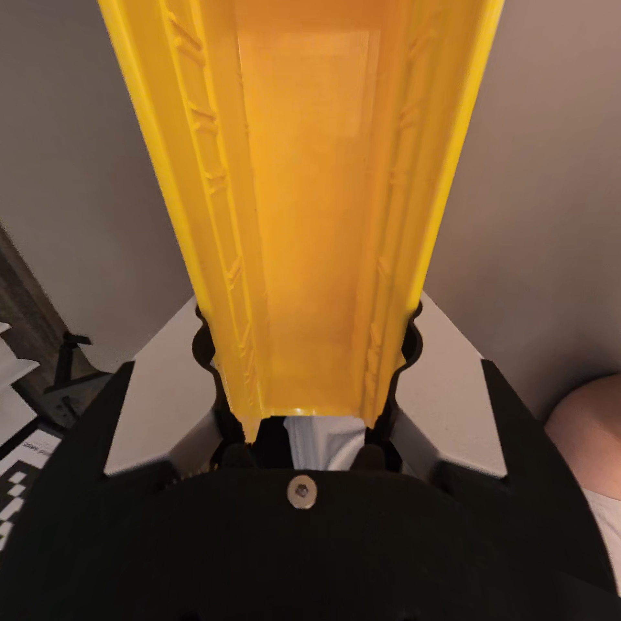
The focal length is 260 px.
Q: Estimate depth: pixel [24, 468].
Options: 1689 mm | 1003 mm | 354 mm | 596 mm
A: 596 mm
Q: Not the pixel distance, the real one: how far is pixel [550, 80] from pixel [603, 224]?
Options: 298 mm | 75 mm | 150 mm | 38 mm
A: 150 mm
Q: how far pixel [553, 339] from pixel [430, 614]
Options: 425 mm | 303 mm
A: 425 mm
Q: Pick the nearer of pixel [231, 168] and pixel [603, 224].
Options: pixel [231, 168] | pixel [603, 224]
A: pixel [231, 168]
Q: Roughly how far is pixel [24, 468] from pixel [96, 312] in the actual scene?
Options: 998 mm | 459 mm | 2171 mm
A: 459 mm
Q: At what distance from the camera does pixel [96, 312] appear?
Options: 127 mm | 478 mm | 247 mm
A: 478 mm
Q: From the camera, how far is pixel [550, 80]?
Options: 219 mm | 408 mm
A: 219 mm
